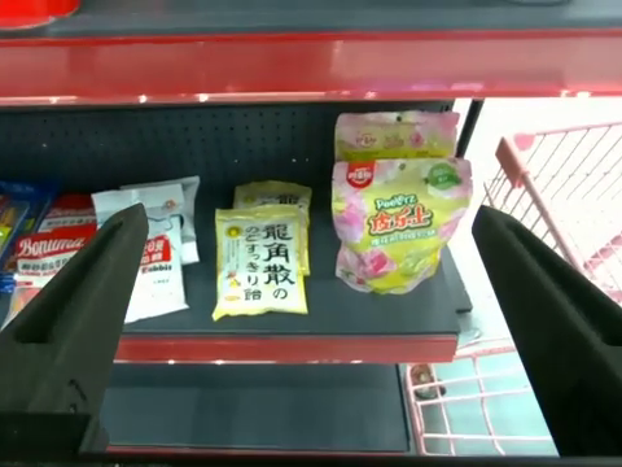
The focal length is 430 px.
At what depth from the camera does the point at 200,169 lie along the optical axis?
72.4 centimetres

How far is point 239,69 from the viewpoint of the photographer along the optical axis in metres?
0.268

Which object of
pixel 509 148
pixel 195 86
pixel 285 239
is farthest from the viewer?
pixel 285 239

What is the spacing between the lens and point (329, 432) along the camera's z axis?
873 mm

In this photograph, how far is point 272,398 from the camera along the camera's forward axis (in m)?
0.908

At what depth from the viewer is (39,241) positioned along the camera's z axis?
0.618m

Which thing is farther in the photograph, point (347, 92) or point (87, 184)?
point (87, 184)

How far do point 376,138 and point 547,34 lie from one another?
338 mm

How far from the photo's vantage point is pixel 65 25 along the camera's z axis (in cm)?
25.8

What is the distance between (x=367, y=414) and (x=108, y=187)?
68.4cm

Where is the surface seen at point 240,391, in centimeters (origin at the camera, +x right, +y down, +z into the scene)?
(-15.4, 34.2, 91.4)

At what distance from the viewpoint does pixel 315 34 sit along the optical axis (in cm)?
26.1

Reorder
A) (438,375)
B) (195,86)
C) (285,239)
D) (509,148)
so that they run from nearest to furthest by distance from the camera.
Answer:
(195,86) → (509,148) → (285,239) → (438,375)

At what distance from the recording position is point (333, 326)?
0.598 m

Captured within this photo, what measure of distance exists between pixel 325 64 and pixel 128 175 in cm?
56.3

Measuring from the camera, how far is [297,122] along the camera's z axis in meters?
0.666

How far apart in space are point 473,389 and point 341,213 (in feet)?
2.384

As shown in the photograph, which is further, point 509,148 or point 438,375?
point 438,375

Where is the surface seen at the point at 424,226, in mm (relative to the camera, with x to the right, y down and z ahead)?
(144, -9, 559)

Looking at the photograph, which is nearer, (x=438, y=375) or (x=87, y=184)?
(x=87, y=184)

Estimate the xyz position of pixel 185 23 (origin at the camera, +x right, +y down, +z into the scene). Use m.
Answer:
(-0.078, -0.130, 0.259)

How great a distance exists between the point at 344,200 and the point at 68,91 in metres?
0.341

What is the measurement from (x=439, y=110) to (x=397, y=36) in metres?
0.403
